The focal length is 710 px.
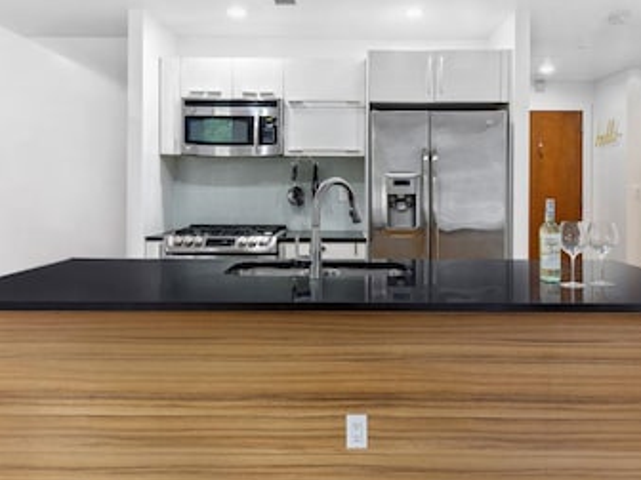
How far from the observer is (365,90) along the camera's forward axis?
5.21 m

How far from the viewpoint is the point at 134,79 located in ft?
16.1

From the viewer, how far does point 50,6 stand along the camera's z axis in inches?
194

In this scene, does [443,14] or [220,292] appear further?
[443,14]

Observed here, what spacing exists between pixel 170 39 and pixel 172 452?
3954mm

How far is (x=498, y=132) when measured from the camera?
4.81m

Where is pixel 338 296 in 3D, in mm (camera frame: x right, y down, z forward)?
(56, 169, 2202)

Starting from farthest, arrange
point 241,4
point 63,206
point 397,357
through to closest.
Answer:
point 63,206 → point 241,4 → point 397,357

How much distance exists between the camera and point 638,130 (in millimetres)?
7188

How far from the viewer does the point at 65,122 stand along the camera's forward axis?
19.4 feet

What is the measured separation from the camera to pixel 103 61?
19.4 feet

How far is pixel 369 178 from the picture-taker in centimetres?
492

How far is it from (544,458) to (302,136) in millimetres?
3403

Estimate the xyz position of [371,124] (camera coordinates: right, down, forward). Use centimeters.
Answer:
(35, -81, 490)

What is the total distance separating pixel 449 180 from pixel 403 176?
0.31m

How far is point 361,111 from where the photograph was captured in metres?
5.21

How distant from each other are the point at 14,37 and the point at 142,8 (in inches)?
62.7

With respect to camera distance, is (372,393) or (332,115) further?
(332,115)

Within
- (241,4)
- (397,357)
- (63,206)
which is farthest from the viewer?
(63,206)

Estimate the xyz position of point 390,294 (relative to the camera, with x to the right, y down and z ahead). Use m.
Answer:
(0.22, 0.17, 2.23)

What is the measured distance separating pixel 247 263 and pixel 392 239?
7.03 ft

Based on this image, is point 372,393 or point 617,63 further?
point 617,63

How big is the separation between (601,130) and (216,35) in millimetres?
4569
